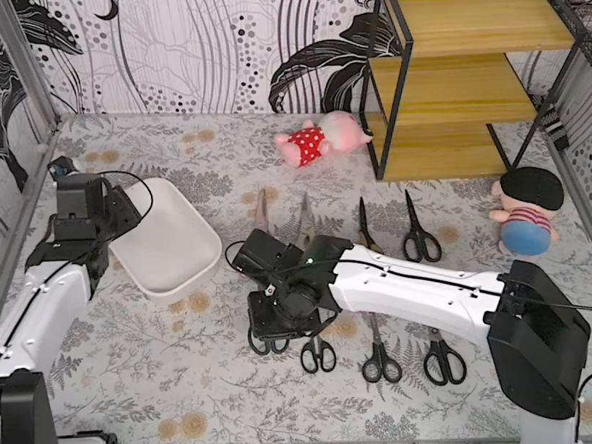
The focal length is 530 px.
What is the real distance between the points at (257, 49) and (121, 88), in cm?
33.3
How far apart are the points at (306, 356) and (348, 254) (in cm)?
34.9
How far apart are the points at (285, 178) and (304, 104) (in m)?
0.22
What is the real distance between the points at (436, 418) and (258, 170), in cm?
57.3
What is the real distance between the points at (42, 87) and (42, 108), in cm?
5.5
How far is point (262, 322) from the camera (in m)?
0.75
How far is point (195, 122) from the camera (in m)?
1.24
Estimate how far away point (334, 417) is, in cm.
82.4
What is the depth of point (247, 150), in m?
1.17
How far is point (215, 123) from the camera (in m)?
1.23
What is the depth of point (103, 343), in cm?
90.2
